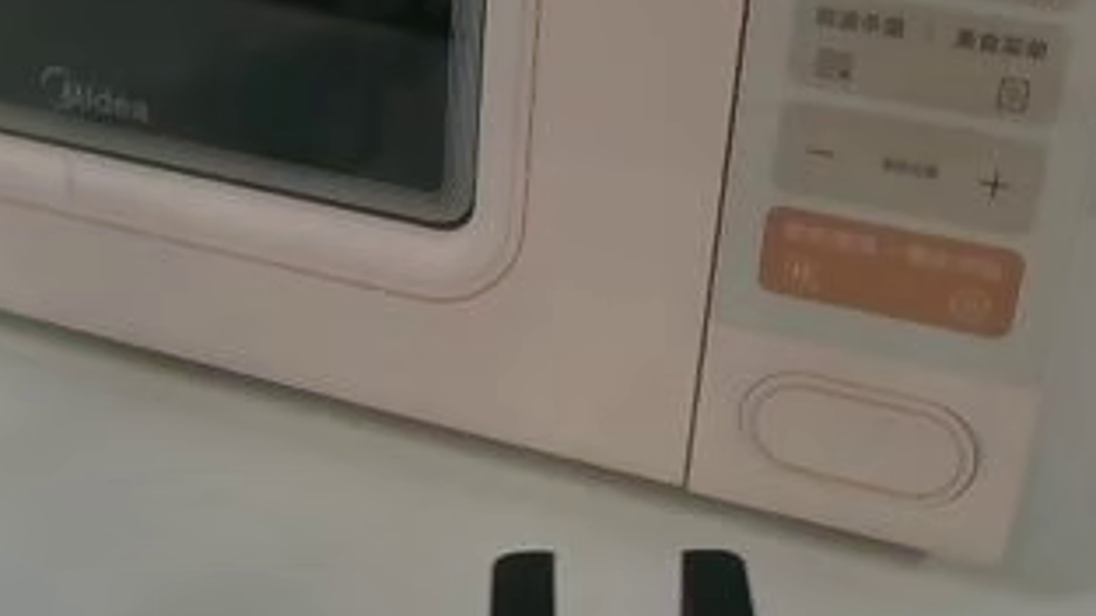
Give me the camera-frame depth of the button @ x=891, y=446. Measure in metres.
Approx. 0.334 metres.
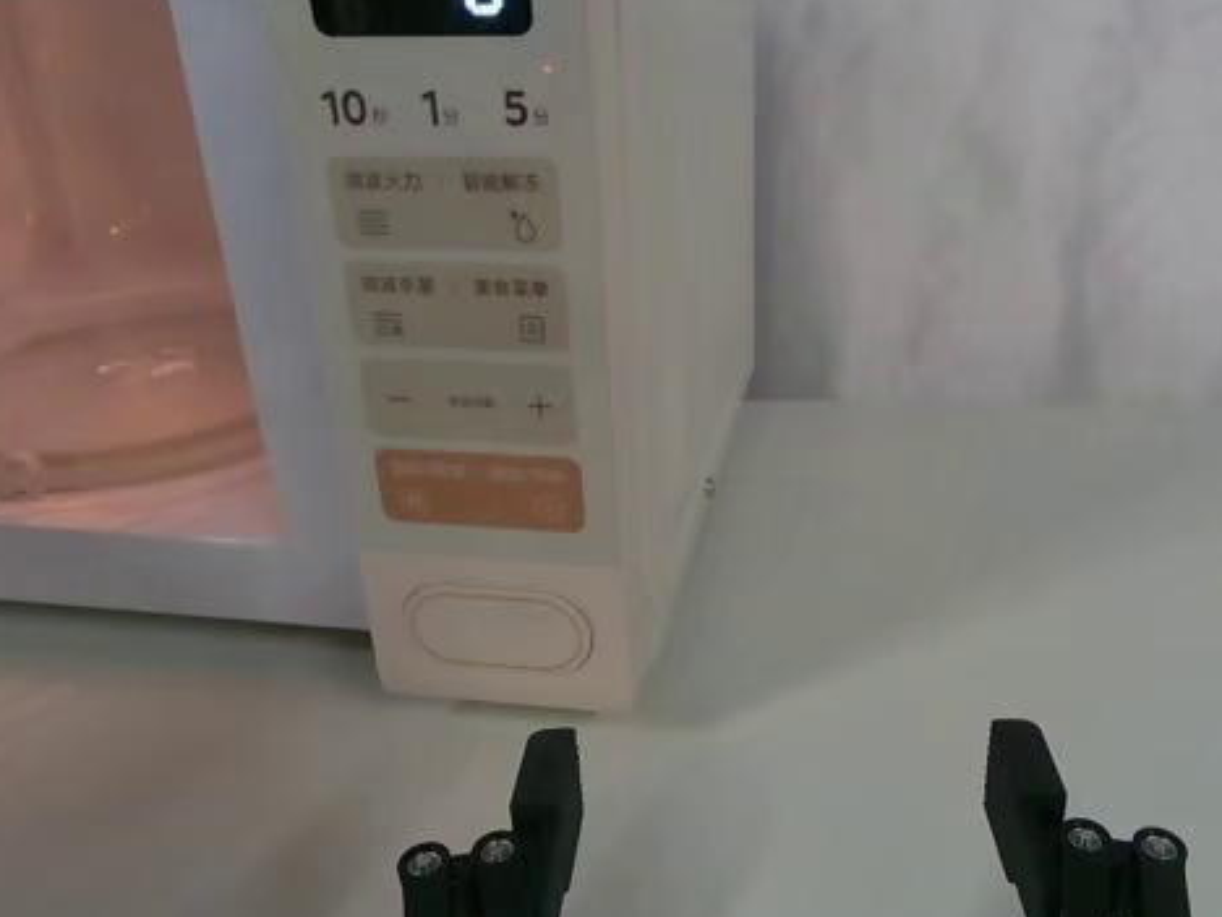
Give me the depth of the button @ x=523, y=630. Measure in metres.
Approx. 0.300 metres.
